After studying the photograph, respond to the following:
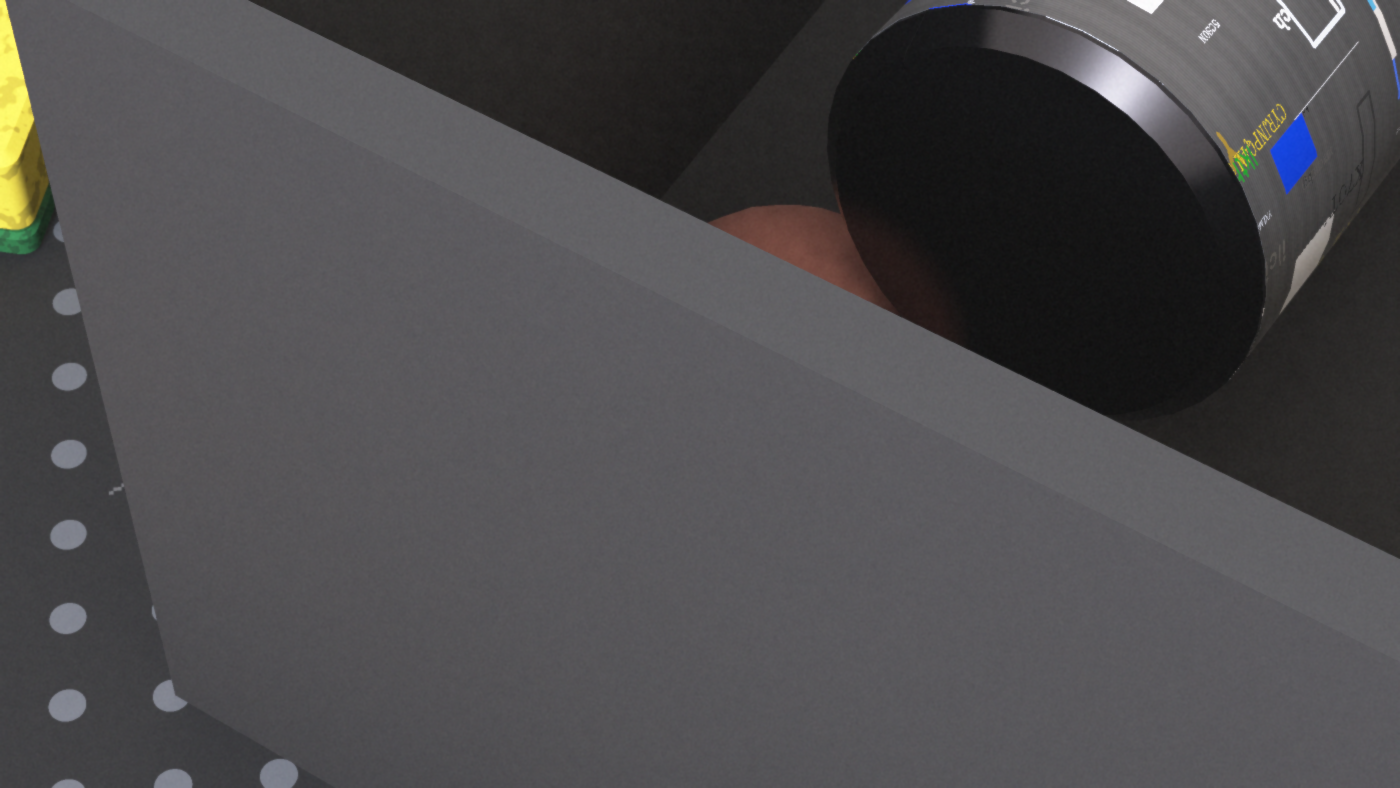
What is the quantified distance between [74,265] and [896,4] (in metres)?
0.23

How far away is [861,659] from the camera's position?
14.78 inches

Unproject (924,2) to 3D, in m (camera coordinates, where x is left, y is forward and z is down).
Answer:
(-0.033, 0.454, -0.058)

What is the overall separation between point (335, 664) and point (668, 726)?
2.72 inches

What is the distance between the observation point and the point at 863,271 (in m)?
0.49

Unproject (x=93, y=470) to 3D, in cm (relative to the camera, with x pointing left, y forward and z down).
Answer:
(10.5, 53.6, 1.3)

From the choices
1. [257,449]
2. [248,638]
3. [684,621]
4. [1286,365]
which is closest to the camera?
[684,621]

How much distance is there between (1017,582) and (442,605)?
0.365 feet

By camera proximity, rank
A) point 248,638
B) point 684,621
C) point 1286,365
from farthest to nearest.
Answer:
point 1286,365 → point 248,638 → point 684,621

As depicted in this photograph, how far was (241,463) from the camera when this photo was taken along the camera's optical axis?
433mm

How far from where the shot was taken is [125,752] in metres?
0.50

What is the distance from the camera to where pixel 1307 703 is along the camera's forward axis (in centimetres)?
33.0

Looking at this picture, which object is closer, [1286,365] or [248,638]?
[248,638]

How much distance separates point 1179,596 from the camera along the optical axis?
0.33 m

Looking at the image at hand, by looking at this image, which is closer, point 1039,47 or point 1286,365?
point 1039,47

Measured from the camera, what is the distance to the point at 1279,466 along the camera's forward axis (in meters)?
0.54

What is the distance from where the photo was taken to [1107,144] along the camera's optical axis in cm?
43.9

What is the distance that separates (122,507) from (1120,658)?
0.24 metres

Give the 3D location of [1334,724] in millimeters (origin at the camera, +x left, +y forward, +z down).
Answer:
(-68, 330, 35)

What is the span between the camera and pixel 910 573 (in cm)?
35.5

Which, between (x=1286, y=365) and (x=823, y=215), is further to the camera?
(x=1286, y=365)

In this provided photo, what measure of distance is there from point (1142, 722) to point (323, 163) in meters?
0.12

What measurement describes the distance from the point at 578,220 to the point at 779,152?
23.1 cm
